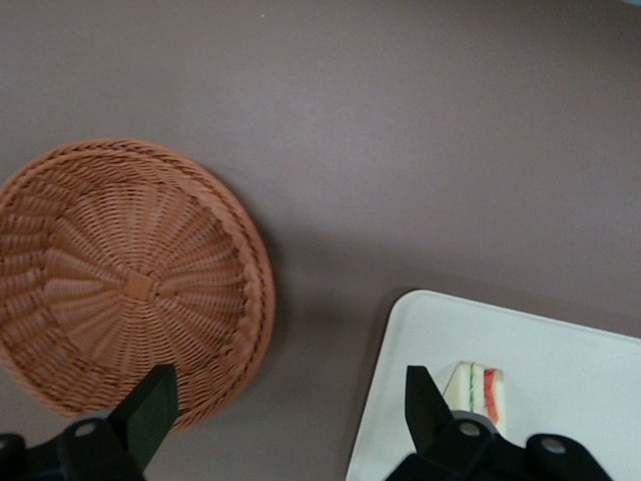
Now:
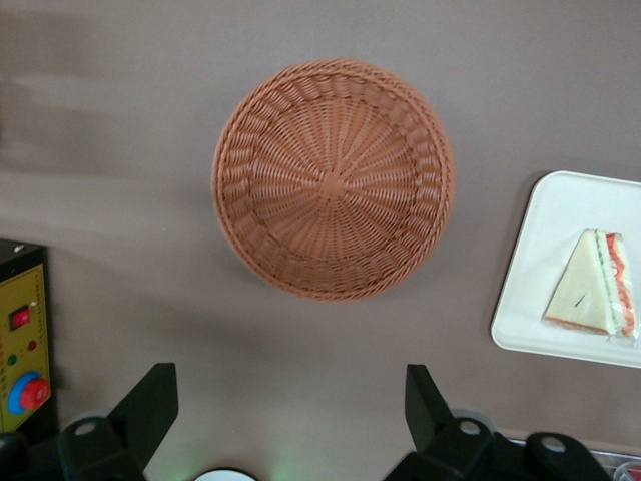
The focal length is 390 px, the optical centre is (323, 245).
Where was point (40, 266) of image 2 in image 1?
out of view
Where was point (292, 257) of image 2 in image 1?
[94, 368]
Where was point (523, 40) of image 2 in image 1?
[374, 135]
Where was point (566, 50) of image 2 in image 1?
[425, 150]
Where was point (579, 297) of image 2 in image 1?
hidden
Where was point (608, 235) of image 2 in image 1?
[487, 372]
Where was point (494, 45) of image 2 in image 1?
[340, 137]
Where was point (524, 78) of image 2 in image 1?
[377, 177]
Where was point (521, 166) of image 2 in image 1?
[378, 280]
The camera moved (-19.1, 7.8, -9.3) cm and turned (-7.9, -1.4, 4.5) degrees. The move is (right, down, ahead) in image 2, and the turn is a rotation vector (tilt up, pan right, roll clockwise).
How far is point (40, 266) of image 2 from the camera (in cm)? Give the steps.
Match in image 1: out of view, so can't triangulate
Estimated depth ≈ 55.2 cm
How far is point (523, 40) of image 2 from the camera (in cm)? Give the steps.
Match in image 1: (374, 135)
Lens distortion: small
Corrected for the turn = (374, 135) rotated by (7.9, 1.4, -4.5) degrees = (375, 69)
Shift in x = 375 - 523 = -148 px
Pixels from centre = 375 - 323 = 52 px
Depth = (focal length * move right - pixels from centre * move ahead) / shift = (390 * (-19.1) - 52 * (-9.3)) / (-148) = (-7449 - (-483.6)) / (-148) = -6965.4 / (-148) = 47.1 cm
